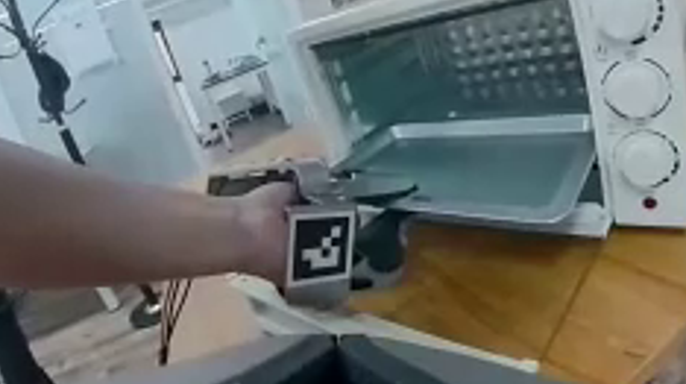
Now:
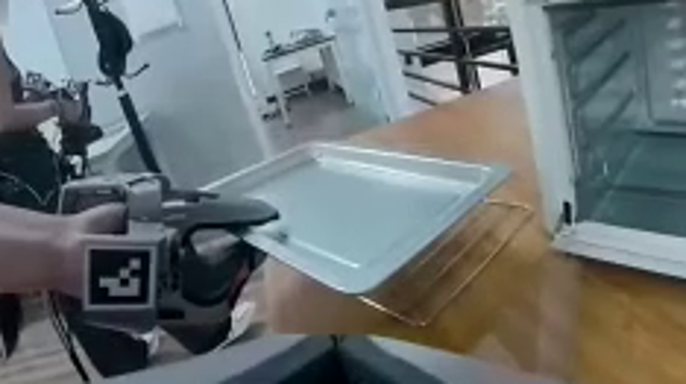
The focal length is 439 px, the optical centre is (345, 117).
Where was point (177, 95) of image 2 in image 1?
[119, 127]
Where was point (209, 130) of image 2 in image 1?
[151, 159]
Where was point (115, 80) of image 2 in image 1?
[56, 117]
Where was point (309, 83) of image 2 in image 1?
[249, 108]
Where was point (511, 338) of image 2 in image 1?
hidden
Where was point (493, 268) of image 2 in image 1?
hidden
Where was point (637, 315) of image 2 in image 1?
hidden
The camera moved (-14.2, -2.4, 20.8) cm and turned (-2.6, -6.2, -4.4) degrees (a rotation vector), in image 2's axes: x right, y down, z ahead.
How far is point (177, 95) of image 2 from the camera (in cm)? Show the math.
Same point in image 1: (119, 127)
Lens distortion: too large to triangulate
Depth by eye ≈ 284.7 cm
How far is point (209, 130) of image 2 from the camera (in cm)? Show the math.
Same point in image 1: (151, 159)
Lens distortion: too large to triangulate
Depth by eye ≈ 294.4 cm
